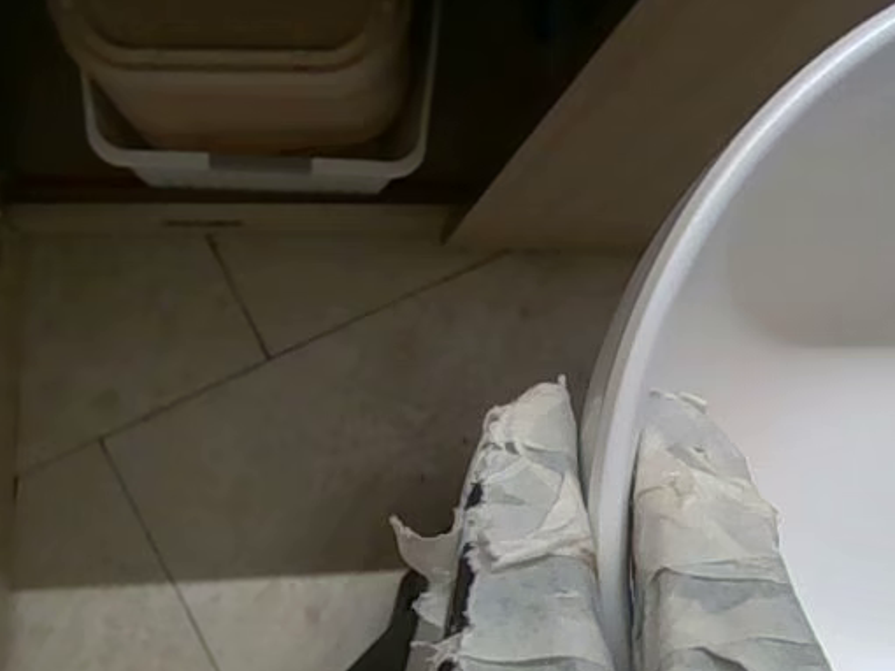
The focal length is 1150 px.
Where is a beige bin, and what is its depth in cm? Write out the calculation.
Location: (236, 34)
Edges: (60, 36), (408, 52)
Size in the image = √((408 - 60)² + (52 - 36)²) = 348 px
Real size ≈ 22.8 cm
Distance from the camera = focal length × real size / size in the image = 1150 × 22.8 / 348 = 75.3 cm
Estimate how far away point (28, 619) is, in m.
1.11
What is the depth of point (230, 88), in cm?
77.8
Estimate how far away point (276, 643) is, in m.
1.16
